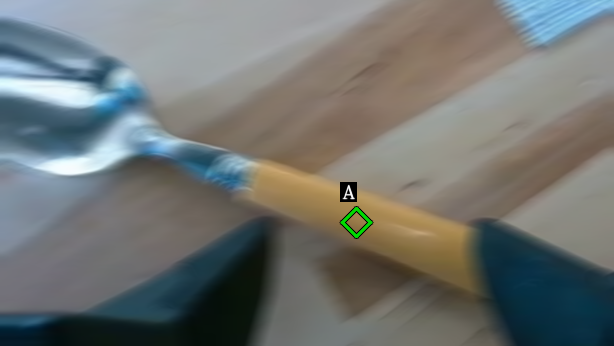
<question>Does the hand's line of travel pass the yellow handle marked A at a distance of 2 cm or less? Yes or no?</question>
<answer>yes</answer>
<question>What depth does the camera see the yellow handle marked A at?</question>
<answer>roughly 11.1 cm</answer>
